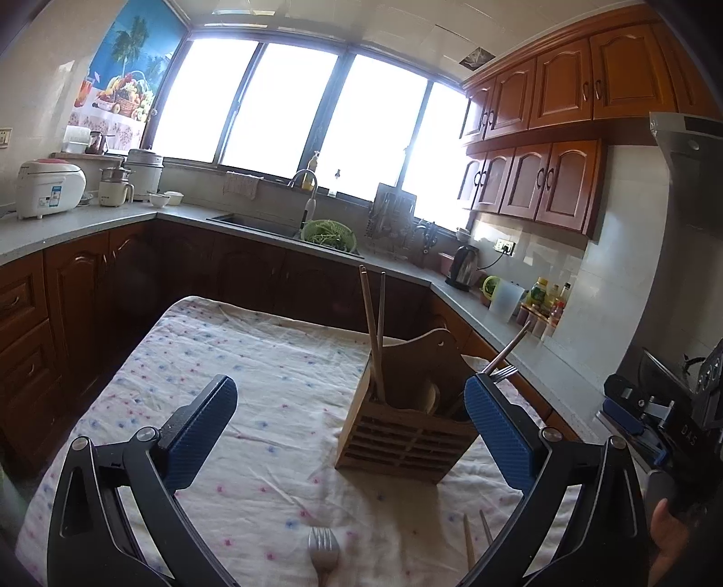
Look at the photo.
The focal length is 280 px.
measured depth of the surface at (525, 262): 54.4 inches
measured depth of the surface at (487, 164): 56.8 inches
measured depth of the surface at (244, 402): 13.5 inches
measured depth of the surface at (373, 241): 66.0 inches
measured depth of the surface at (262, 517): 7.7 inches
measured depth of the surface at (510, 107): 41.5 inches
